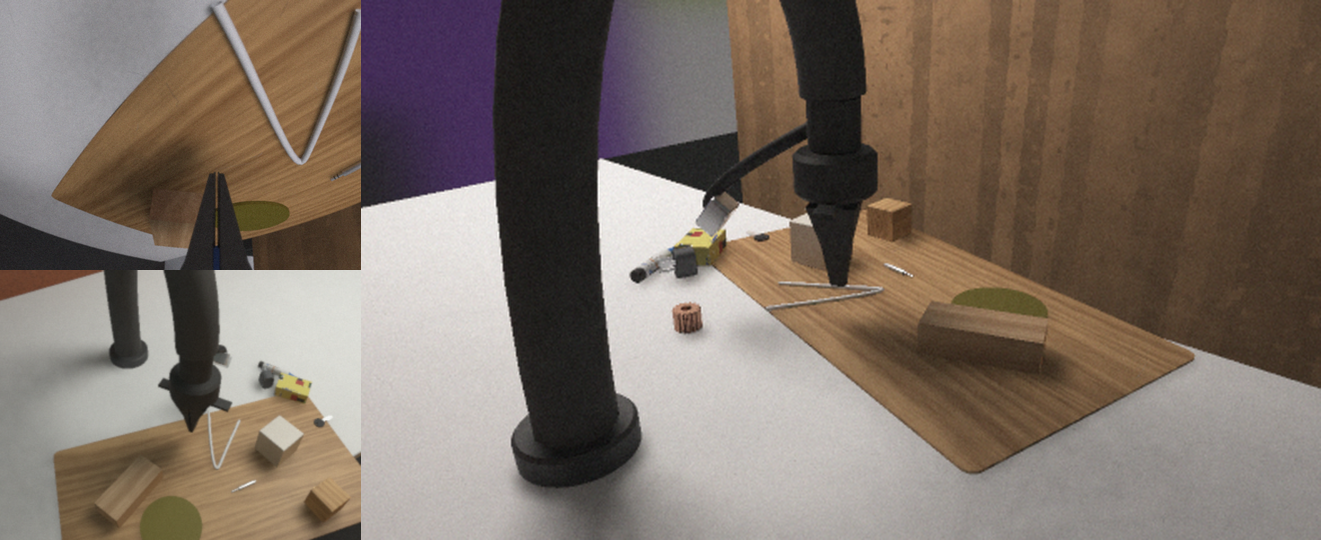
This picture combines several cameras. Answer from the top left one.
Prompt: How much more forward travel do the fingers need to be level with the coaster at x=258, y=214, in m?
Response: 0.034 m

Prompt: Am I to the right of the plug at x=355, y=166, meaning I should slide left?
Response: No

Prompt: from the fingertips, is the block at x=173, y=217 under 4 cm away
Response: No

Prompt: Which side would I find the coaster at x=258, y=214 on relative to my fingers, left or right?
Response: Right

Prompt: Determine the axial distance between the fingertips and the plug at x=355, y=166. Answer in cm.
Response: 3.2 cm

